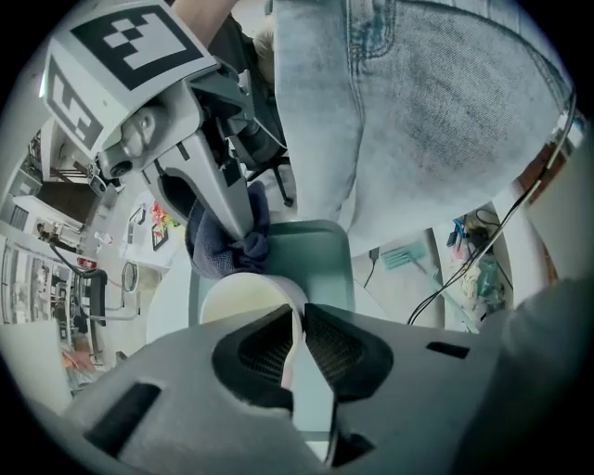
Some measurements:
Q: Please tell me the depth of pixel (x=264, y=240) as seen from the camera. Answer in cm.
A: ~12.8 centimeters
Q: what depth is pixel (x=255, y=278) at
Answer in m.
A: ~0.117 meters
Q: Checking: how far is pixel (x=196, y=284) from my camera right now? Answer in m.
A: ~0.189 meters
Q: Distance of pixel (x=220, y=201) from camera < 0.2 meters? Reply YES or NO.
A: YES
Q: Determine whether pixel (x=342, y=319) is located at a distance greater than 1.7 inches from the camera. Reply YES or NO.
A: YES
